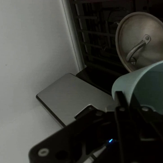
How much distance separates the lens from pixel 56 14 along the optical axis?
0.75 metres

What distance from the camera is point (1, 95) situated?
72.6cm

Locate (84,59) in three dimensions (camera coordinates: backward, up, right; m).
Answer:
(-0.793, 0.103, 0.014)

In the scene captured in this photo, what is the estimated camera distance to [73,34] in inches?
31.28

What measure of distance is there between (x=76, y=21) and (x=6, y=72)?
358 mm

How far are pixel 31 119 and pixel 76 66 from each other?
13.97 inches

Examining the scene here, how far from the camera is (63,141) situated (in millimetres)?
93

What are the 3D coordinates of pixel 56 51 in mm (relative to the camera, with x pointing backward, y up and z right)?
(-810, 145, -117)

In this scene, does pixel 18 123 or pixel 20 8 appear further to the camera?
pixel 18 123

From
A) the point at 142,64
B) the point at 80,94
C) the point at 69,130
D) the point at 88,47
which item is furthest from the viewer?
the point at 88,47

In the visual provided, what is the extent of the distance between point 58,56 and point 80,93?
0.29 meters

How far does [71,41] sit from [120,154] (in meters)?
0.80

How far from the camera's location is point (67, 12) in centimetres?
75.8

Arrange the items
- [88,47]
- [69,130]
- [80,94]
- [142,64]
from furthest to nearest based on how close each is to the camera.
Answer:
[88,47] → [80,94] → [142,64] → [69,130]

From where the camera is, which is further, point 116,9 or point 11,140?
point 11,140

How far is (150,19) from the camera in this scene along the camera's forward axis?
15.12 inches

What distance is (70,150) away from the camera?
0.09m

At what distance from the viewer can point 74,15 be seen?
69.8 cm

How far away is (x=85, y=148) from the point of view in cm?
10.7

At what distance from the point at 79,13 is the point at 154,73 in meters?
0.55

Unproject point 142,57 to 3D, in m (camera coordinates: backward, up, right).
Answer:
(-0.449, 0.066, 0.170)

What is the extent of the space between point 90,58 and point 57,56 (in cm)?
17.0

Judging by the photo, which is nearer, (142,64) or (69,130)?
(69,130)
